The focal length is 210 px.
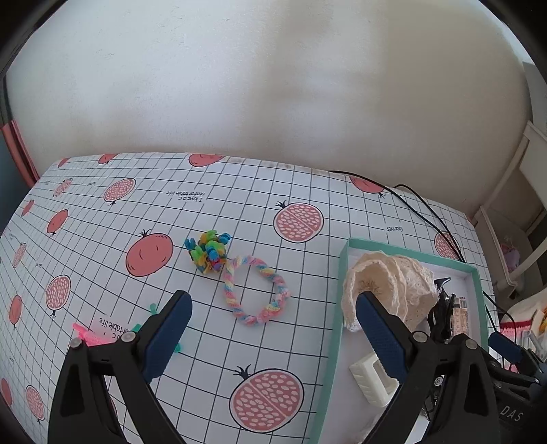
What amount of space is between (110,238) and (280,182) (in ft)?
0.905

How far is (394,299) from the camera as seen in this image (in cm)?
14.6

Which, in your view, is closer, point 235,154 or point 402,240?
point 402,240

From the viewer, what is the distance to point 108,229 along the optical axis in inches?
9.93

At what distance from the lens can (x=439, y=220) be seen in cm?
29.1

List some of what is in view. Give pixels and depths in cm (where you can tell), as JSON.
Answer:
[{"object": "tabletop", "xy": [307, 191], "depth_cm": 31.0}, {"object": "pastel braided ring", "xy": [255, 290]}, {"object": "green clip", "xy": [153, 309]}]

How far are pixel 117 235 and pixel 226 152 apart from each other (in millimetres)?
287

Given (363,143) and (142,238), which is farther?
(363,143)

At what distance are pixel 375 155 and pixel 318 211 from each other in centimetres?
20.3

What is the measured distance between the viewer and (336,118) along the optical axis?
1.073ft

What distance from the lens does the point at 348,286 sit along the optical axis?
16.5 cm

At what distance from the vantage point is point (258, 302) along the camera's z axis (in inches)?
8.18

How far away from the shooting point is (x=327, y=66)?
25.4 cm

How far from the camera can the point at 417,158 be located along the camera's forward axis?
1.093ft

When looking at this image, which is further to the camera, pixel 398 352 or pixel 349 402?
pixel 349 402

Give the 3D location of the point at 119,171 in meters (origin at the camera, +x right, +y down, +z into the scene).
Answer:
(-0.320, -0.133, 0.340)

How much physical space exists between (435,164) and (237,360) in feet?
1.592

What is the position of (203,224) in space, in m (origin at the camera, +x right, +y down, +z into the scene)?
(-0.091, -0.013, 0.264)
